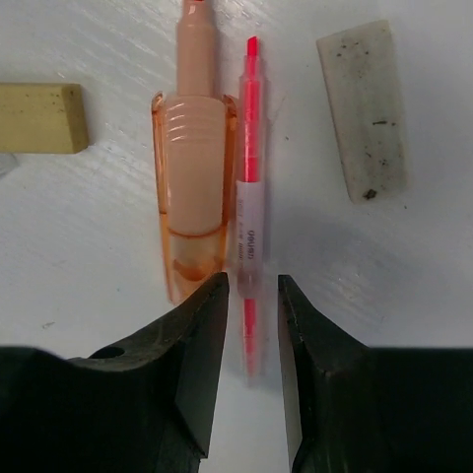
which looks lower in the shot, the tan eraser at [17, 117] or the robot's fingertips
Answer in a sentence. In the shot, the robot's fingertips appear lower than the tan eraser at [17, 117].
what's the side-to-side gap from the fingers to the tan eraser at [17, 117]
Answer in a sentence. Centering the tool tip on the tan eraser at [17, 117] calls for a sideways translation of 2.9 inches left.
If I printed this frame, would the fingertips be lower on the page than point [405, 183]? Yes.
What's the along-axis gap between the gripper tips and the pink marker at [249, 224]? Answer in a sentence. The approach-axis offset between the TCP and the pink marker at [249, 224] is 0.5 inches.
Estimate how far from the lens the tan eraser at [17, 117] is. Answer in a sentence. The tan eraser at [17, 117] is at a depth of 4.9 inches.
